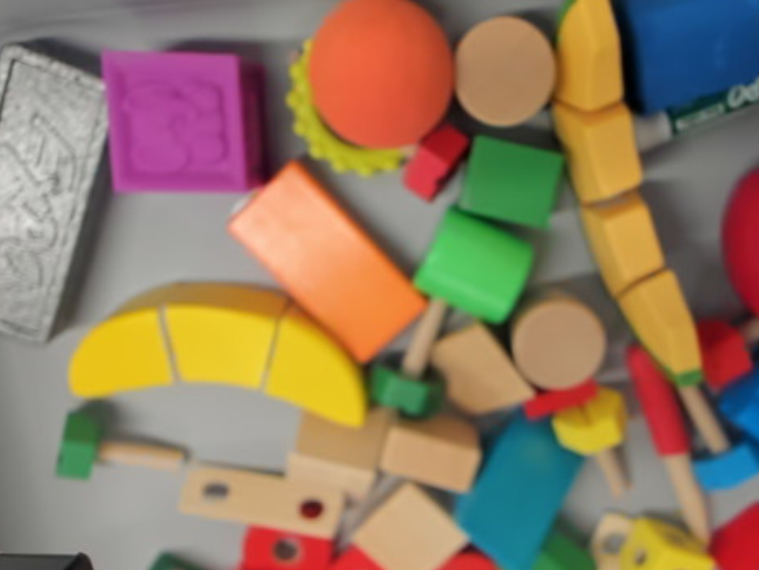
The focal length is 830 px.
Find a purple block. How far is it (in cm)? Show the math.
Pixel: (183, 110)
Edge pixels: (110, 121), (260, 121)
Apparent size = 260 - 110 = 150 px
True size ≈ 6.1 cm
Distance = focal length · true size / apparent size = 830 · 6.1 / 150 = 33.8 cm
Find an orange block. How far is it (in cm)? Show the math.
Pixel: (296, 230)
Edge pixels: (259, 191), (397, 332)
Apparent size = √((397 - 259)² + (332 - 191)²) = 197 px
True size ≈ 9.1 cm
Distance = focal length · true size / apparent size = 830 · 9.1 / 197 = 38.3 cm
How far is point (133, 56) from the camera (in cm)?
34.0
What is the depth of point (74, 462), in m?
0.404
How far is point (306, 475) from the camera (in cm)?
42.4
